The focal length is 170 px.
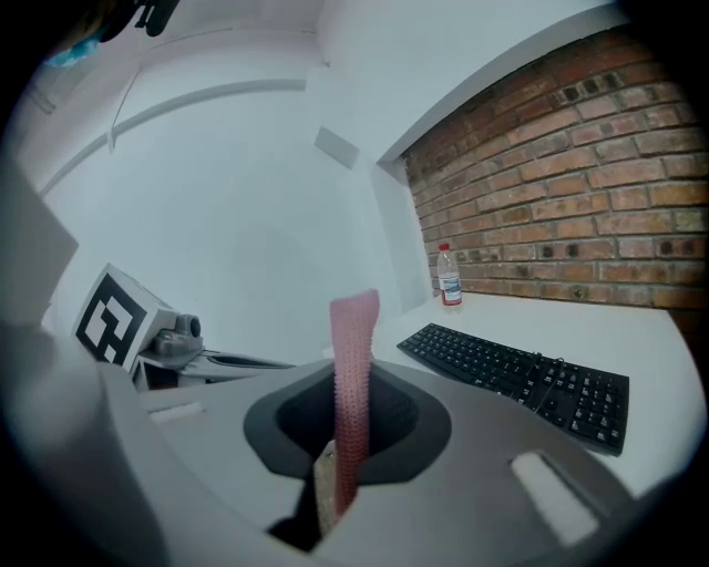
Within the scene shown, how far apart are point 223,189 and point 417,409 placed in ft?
2.962

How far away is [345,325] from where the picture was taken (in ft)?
0.299

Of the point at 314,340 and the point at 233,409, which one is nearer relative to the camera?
the point at 233,409

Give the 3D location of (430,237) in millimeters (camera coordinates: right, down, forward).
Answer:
(350, -191, 740)

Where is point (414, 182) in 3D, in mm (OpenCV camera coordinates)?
(283, -462, 719)

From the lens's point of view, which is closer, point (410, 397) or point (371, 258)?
point (410, 397)

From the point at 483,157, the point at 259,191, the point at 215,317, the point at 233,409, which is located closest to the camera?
the point at 233,409

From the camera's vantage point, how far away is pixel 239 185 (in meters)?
0.593

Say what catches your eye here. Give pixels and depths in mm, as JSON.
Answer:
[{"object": "cloth", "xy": [352, 331], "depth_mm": 88}]

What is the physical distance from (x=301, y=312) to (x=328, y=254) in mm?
283

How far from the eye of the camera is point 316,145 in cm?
70.4

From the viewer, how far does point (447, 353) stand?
11.86 inches

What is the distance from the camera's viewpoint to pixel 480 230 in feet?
1.695

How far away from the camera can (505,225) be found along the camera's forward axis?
0.428 meters

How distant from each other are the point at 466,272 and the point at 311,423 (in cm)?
73.3

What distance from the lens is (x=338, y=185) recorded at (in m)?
0.748

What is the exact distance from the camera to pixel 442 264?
1.596 ft

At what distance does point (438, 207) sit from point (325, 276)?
0.581 metres
